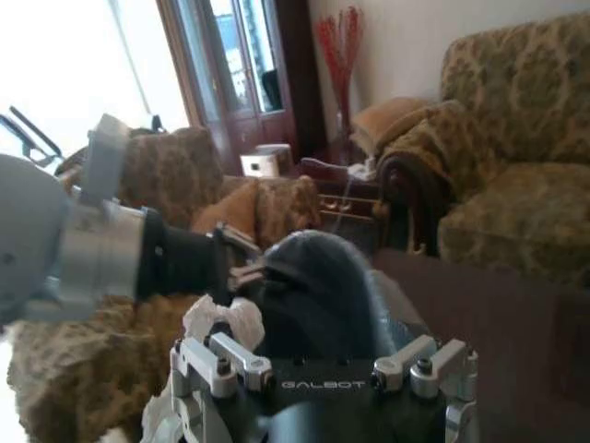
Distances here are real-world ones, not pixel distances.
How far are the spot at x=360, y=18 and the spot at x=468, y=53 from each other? Roughly 0.94m in a straight line.
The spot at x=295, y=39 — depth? 2.51m from the camera.
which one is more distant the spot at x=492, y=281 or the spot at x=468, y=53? That's the spot at x=468, y=53.
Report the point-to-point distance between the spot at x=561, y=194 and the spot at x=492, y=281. 0.66m
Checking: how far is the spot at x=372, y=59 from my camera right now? That's 2.38m.
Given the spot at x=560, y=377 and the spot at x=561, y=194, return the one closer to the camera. It's the spot at x=560, y=377.
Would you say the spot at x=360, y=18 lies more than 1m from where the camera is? Yes.
